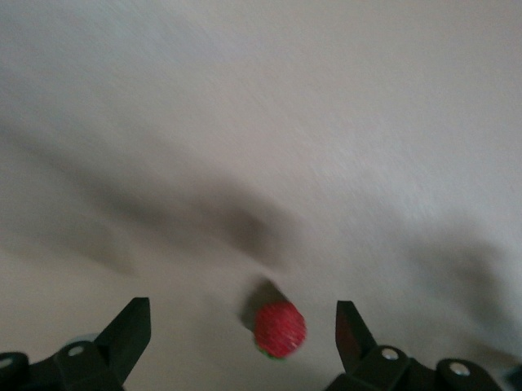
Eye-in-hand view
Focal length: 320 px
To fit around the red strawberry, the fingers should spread 1.2 inches.
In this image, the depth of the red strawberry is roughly 7.2 inches.
